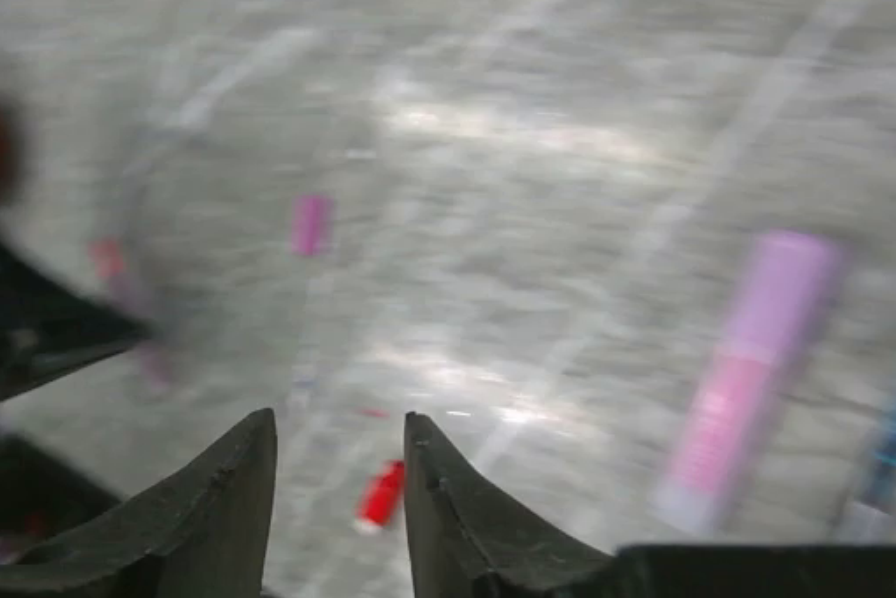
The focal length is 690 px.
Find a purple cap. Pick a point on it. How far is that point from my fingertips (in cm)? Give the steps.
Where the fingertips would meet: at (336, 428), depth ≈ 14.9 cm
Purple cap: at (794, 266), depth ≈ 23.4 cm
Forward = object depth - fingertip depth = 23.4 - 14.9 = 8.5 cm
Right of the fingertips ≈ 15.4 cm
Down from the fingertips ≈ -4.5 cm
Straight-line distance = √(forward² + right² + down²) = √(8.5² + 15.4² + (-4.5)²) = 18.2 cm
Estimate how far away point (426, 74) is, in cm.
32.2
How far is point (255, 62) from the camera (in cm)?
37.7
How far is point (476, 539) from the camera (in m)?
0.081
